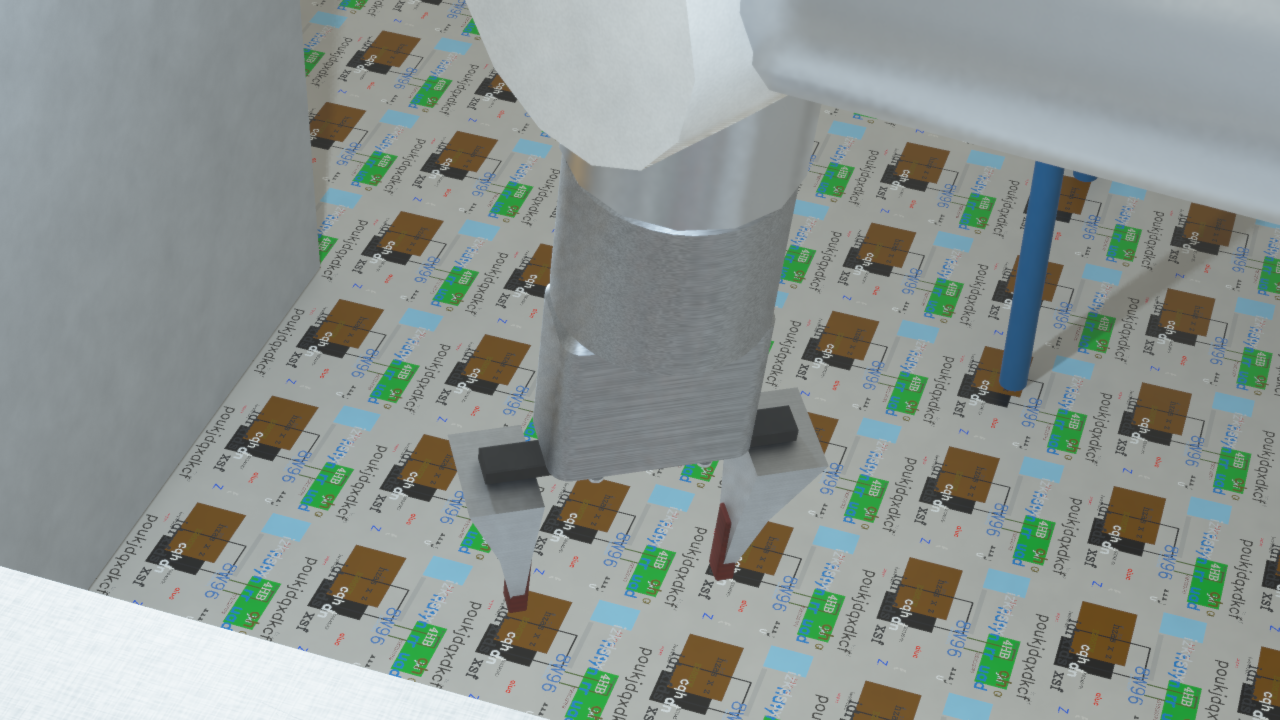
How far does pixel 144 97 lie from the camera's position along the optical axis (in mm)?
2030

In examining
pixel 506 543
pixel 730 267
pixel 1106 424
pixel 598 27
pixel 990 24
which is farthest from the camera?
pixel 1106 424

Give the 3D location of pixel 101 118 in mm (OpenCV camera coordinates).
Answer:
(-443, -199, 1964)

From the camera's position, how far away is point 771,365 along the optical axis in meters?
2.415

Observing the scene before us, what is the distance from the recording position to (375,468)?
7.494 ft

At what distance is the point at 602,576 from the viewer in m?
2.183

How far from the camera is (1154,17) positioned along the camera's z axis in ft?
1.498

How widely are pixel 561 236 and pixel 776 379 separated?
5.767 ft

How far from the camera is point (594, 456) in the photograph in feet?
2.307

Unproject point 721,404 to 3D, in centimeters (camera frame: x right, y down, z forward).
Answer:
(2.4, 1.3, 70.0)

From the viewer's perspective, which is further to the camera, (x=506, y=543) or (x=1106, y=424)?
(x=1106, y=424)

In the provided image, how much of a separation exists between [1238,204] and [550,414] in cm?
27.3

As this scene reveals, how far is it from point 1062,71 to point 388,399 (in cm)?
191.7

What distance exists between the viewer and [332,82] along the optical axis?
2.780 meters

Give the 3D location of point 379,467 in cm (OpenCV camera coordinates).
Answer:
(-24.9, 10.3, 228.5)

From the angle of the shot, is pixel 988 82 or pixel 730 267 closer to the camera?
pixel 988 82

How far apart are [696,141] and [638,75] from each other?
0.030m

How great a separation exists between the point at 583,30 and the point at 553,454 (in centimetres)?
17.7

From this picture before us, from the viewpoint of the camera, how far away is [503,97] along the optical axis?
2.766 m

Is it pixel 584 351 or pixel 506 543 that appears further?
pixel 506 543

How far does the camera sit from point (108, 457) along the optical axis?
83.68 inches

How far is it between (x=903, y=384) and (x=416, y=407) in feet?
1.601

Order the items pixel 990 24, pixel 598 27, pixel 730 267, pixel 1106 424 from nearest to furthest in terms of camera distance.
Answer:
pixel 990 24 < pixel 598 27 < pixel 730 267 < pixel 1106 424
